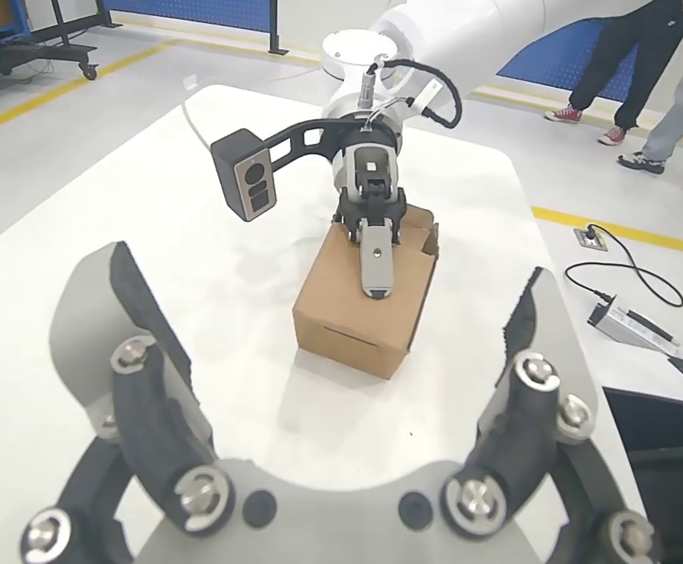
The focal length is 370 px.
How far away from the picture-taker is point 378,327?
9.86 inches

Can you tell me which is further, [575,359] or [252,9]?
[252,9]

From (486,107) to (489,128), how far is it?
43.3cm

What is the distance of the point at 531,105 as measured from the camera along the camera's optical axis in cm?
277.7

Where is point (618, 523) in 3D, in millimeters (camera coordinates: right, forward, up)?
(50, 66, -44)

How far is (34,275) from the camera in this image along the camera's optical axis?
0.320 metres

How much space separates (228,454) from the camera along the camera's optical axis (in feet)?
0.827

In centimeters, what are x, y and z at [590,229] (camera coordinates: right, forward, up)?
(112.7, 161.3, 23.7)

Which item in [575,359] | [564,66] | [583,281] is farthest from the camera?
[564,66]

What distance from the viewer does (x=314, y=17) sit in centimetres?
267.5

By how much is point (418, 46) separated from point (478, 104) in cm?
272.4

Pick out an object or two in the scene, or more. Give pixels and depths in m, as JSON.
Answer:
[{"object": "carton", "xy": [364, 308], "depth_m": 0.255}]

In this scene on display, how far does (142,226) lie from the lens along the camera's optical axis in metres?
0.387

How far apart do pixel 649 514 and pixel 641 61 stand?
282.8 cm

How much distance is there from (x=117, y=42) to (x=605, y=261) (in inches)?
141.44

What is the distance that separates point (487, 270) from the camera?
16.93 inches

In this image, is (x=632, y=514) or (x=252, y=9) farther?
(x=252, y=9)

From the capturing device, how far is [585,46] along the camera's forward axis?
2507 mm
